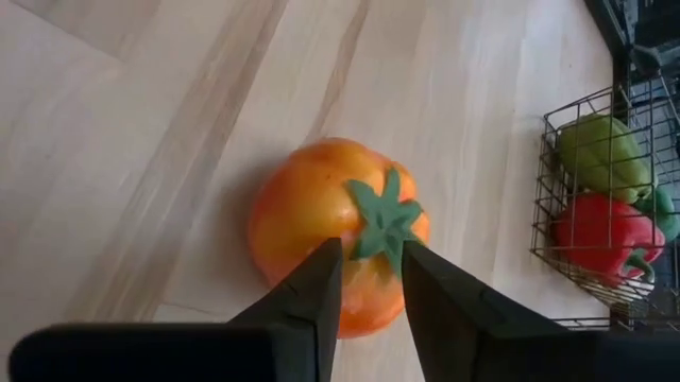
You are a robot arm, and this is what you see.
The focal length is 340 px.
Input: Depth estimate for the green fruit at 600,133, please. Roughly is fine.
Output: Around 34 cm
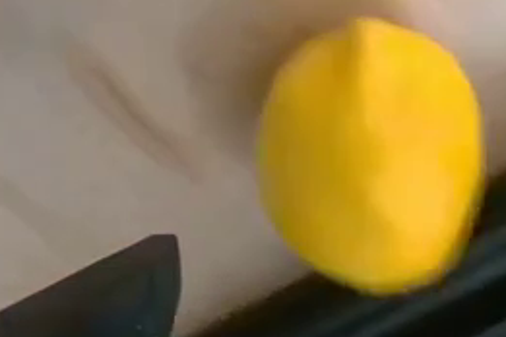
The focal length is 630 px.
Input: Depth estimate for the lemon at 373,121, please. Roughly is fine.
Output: Around 12 cm
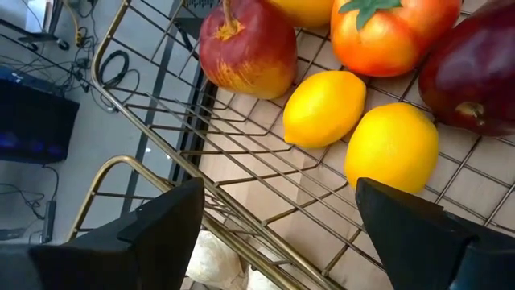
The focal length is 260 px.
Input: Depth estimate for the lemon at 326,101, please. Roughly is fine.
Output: Around 18 cm
